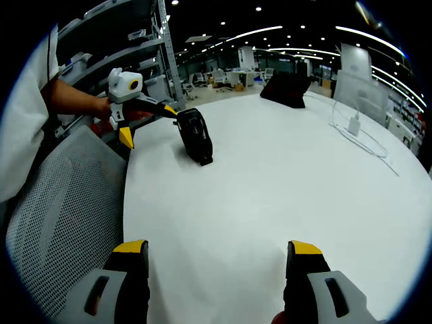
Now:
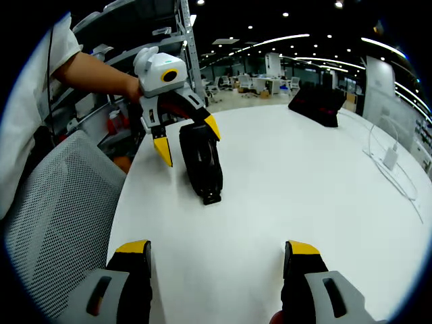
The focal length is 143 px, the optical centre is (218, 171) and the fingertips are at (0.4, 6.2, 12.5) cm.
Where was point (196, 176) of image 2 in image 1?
[192, 147]
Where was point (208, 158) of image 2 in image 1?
[201, 133]
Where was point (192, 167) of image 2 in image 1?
[191, 140]
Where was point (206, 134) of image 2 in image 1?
[197, 115]
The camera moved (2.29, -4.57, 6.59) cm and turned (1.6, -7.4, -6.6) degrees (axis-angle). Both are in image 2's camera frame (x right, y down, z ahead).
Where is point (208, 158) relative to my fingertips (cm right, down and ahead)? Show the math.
Match in image 1: (201, 133)
Lens distortion: too large to triangulate
Depth by eye ≈ 18.1 cm
Right of the camera = (x - centre x) * depth / focal length = (208 - 218) * 18.1 / 143 = -1.3 cm
Down from the camera = (y - centre y) * depth / focal length = (158 - 171) * 18.1 / 143 = -1.6 cm
From the fingertips = (right, down, depth) - fingertips = (-1.3, -1.6, 18.1) - (0.4, 6.2, 12.5) = (-1.7, -7.8, 5.6) cm
Between the fingers? no
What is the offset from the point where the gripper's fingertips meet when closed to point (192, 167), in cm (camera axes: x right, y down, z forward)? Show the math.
Match in image 1: (191, 140)
Lens distortion: too large to triangulate
Depth by eye ≈ 18.6 cm
Right of the camera = (x - centre x) * depth / focal length = (192 - 218) * 18.6 / 143 = -3.4 cm
Down from the camera = (y - centre y) * depth / focal length = (167 - 171) * 18.6 / 143 = -0.5 cm
From the fingertips = (right, down, depth) - fingertips = (-3.4, -0.5, 18.6) - (0.4, 6.2, 12.5) = (-3.8, -6.7, 6.1) cm
Between the fingers? no
